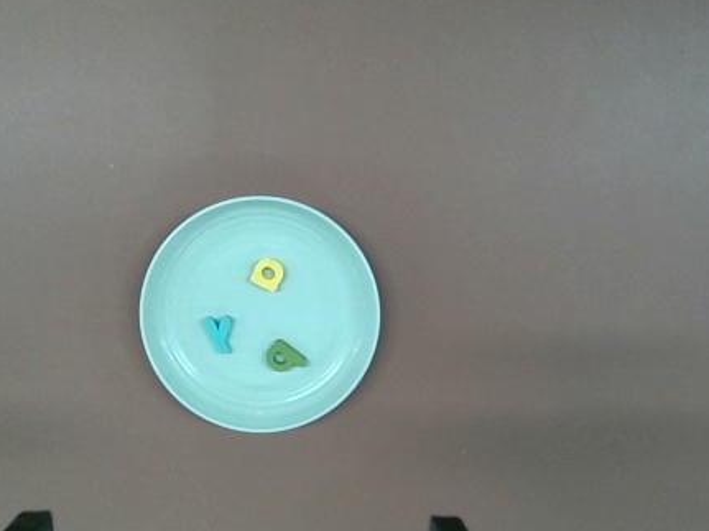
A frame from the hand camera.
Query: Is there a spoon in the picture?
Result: No, there is no spoon in the picture.
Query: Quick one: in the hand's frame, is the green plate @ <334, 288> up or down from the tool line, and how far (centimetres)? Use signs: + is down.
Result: -2.4
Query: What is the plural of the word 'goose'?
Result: Geese
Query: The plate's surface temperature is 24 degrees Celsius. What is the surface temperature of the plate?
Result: The plate's surface temperature is 24 degrees Celsius.
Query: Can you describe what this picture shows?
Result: A light turquoise plate holding a yellow, a blue and a green letter-shaped piece sits on a plain brownish surface, with two dark gripper tips at the bottom edge.
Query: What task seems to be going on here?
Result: A gripper seems to be about to pick up or arrange small letter-shaped pieces on a plate.
